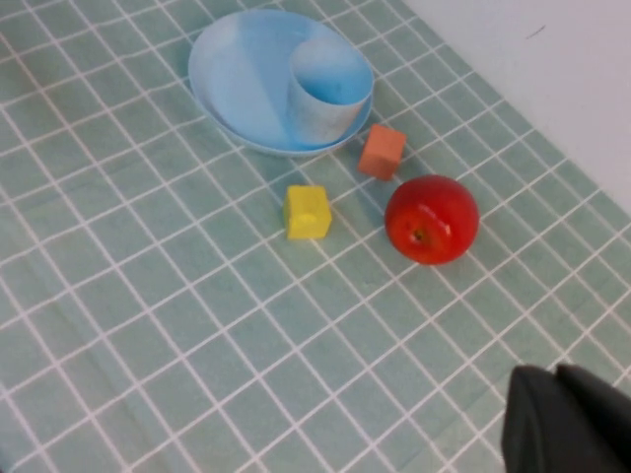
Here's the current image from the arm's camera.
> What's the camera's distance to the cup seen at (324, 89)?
58.9 cm
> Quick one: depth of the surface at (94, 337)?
46.4 cm
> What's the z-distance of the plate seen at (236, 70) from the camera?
61.7 cm
